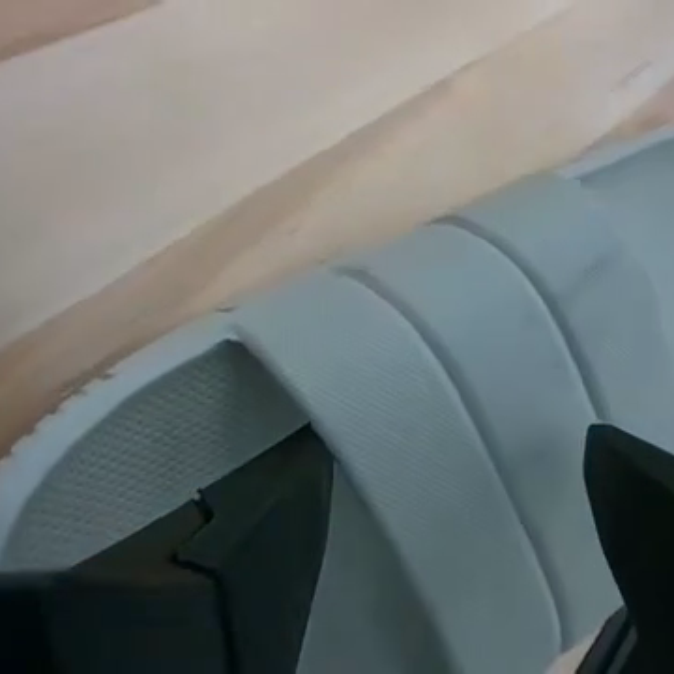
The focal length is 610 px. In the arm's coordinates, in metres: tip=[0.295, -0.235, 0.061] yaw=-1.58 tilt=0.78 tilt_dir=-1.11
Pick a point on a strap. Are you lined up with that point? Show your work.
Strap: pixel (439, 431)
Spot straight below the gripper: (462, 448)
Error right in the image ~ -0.005 m
Error up in the image ~ 0.003 m
Image right, in the arm's axes = (cos(yaw), sin(yaw)) = (cos(-1.58), sin(-1.58)) = (-0.009, -1.000)
Image up, in the arm's axes = (-sin(yaw), cos(yaw)) = (1.000, -0.009)
Move = error right * image right + error up * image up = -0.005 * (-0.009, -1.000) + 0.003 * (1.000, -0.009) = (0.003, 0.005) m
Target = tip + move = (0.295, -0.235) + (0.003, 0.005) = (0.298, -0.230) m
Length of the move = sqrt(0.003**2 + 0.005**2) = 0.006 m
Lined up (within 0.02 m)? 0.006 < 0.02, so yes
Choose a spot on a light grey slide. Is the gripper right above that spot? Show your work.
Light grey slide: pixel (420, 356)
Spot straight below the gripper: (462, 448)
Error right in the image ~ -0.008 m
Error up in the image ~ 0.017 m
Image right, in the arm's axes = (cos(yaw), sin(yaw)) = (cos(-1.58), sin(-1.58)) = (-0.009, -1.000)
Image up, in the arm's axes = (-sin(yaw), cos(yaw)) = (1.000, -0.009)
Move = error right * image right + error up * image up = -0.008 * (-0.009, -1.000) + 0.017 * (1.000, -0.009) = (0.017, 0.008) m
Target = tip + move = (0.295, -0.235) + (0.017, 0.008) = (0.312, -0.227) m
Length of the move = sqrt(0.017**2 + 0.008**2) = 0.019 m
Lined up (within 0.02 m)? 0.019 < 0.02, so yes
